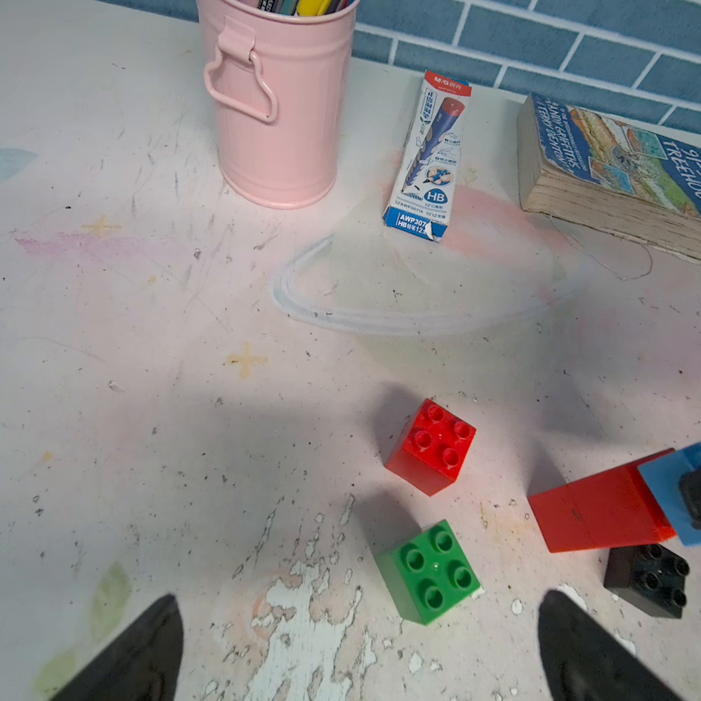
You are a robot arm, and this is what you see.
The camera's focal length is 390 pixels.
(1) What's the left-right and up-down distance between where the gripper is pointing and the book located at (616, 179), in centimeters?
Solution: Right by 21.8 centimetres, up by 7.6 centimetres
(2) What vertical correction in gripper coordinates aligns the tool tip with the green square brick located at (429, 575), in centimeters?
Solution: Down by 7.0 centimetres
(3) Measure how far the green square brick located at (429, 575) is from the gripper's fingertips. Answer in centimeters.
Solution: 9.7 centimetres
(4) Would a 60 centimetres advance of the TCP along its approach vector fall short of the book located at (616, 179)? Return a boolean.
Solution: False
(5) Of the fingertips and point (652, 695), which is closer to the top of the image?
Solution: The fingertips
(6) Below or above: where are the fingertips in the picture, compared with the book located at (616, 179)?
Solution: Below
